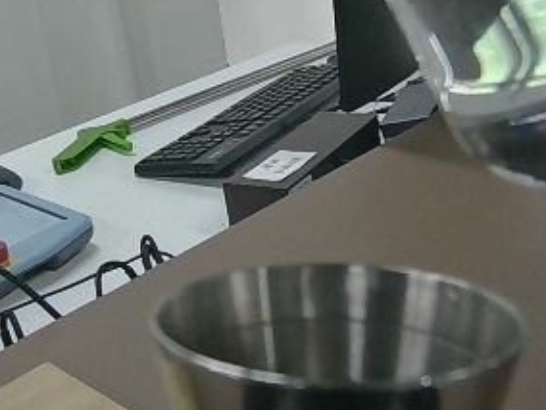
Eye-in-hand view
[request] Check the photo: how much farther is the point at column 97, row 35 than the point at column 533, row 278?
A: 195 centimetres
B: 395 centimetres
C: 96 centimetres
[reply] A
[request] How far back from the lens is the point at column 208, row 52?
A: 55 centimetres
B: 26 centimetres
C: 244 centimetres
D: 116 centimetres
[reply] C
[request] Estimate depth: the point at column 322, row 187.
A: 45 centimetres
B: 81 centimetres
[reply] B
[request] Estimate the camera's range to the point at column 216, row 333.
A: 25 centimetres
B: 13 centimetres
C: 49 centimetres
[reply] B
[request] If I drew a straight line from the point at column 143, row 220 to the point at column 216, row 333, how long would it be?
A: 139 centimetres
B: 92 centimetres
[reply] B
[request] How far are the point at column 97, row 35 and the point at column 208, row 52 from each other?
A: 36 centimetres
B: 55 centimetres
[reply] A
[request] For this image, determine the depth of the point at column 520, row 14.
A: 17 centimetres
B: 35 centimetres
[reply] A
